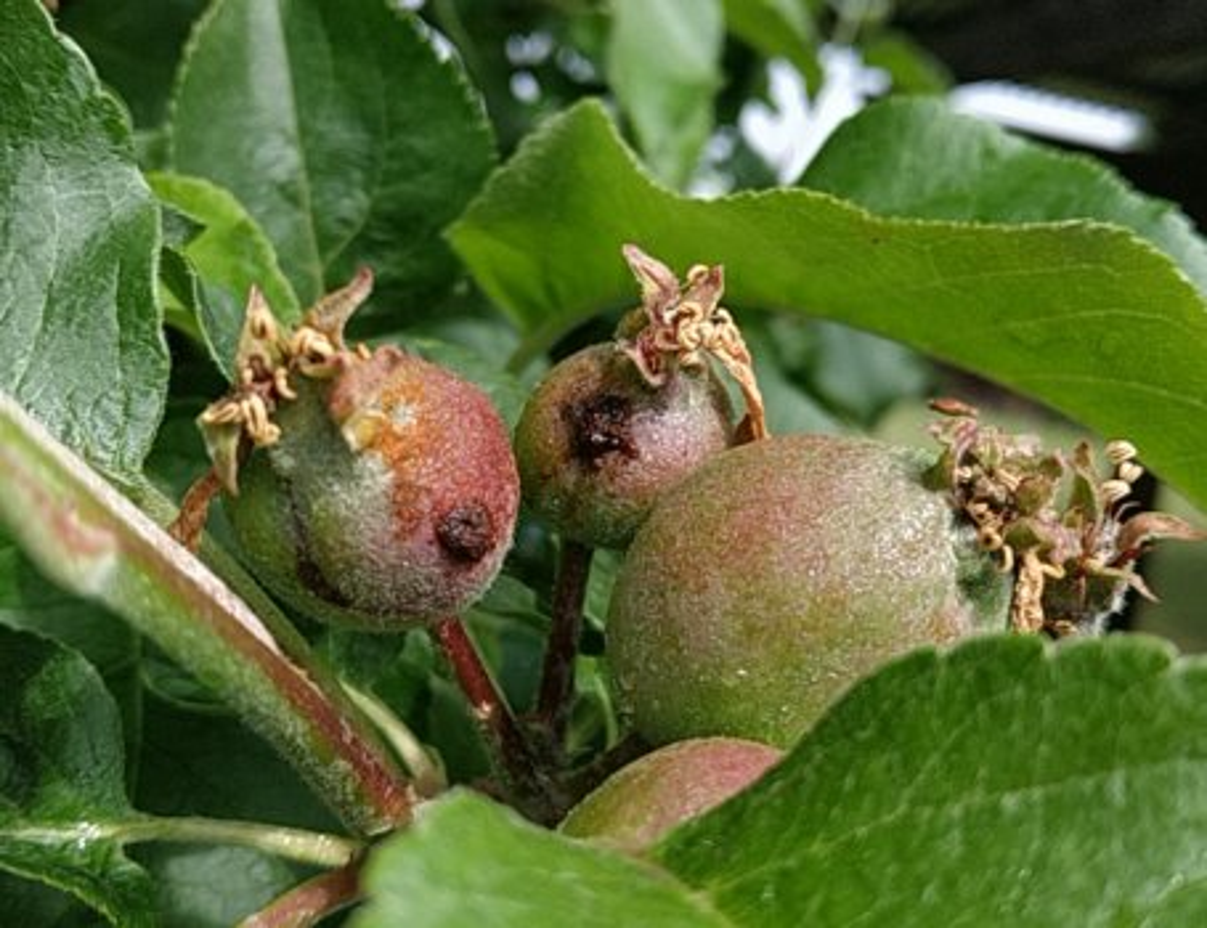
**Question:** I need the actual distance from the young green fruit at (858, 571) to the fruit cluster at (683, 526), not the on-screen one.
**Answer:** It comes to 0.4 inches.

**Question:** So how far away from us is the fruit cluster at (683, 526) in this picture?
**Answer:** Around 6.1 inches.

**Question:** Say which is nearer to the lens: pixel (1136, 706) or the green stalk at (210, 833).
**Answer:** Pixel (1136, 706) is the nearer one.

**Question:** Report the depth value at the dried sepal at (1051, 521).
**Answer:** Around 6.2 inches.

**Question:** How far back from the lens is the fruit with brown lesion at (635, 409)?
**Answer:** 6.4 inches.

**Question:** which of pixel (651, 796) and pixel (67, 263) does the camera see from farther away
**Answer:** Pixel (67, 263), by depth.

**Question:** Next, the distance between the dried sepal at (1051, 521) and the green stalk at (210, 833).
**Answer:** I get 2.0 inches.

